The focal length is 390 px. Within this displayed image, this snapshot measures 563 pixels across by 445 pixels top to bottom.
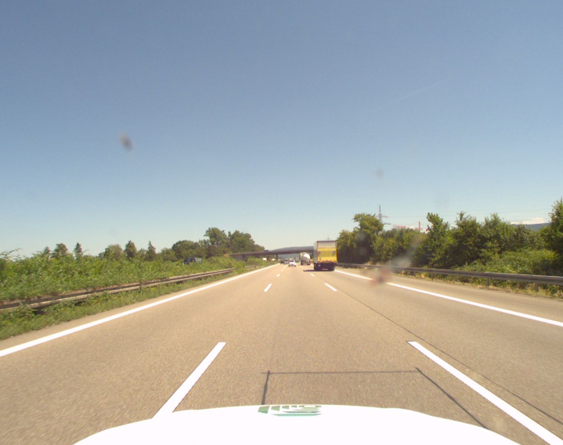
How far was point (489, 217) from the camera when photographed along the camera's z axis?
2838 cm

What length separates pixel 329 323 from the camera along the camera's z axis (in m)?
8.97

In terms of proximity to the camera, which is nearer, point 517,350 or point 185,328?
point 517,350

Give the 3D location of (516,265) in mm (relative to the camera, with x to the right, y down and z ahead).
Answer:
(13315, 2446, 21933)

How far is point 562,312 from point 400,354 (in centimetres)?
691

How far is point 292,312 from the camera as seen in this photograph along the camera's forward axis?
10965 mm

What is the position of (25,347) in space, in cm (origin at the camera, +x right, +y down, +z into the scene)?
(-462, 223, 693)

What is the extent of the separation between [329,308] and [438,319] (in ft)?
11.3

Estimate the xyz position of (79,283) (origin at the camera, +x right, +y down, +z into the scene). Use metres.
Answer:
(-6.24, 1.89, 12.01)

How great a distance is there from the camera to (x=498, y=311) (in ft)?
34.8

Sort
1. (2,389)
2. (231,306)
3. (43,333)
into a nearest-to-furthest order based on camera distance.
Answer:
(2,389) → (43,333) → (231,306)

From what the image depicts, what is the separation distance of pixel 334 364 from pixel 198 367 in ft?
6.43

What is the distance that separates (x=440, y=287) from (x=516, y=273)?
13.6 feet

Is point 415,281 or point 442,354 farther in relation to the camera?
point 415,281

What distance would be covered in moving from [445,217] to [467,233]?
631 centimetres

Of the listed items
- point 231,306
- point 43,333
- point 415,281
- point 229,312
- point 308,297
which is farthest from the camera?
point 415,281

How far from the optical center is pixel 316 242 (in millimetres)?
50033

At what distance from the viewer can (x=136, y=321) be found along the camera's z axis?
9.90 m

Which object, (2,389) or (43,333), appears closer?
(2,389)

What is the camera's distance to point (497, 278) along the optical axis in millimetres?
21717

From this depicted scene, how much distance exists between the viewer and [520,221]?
25.8 m

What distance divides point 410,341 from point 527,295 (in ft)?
35.0

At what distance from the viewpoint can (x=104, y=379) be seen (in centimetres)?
494
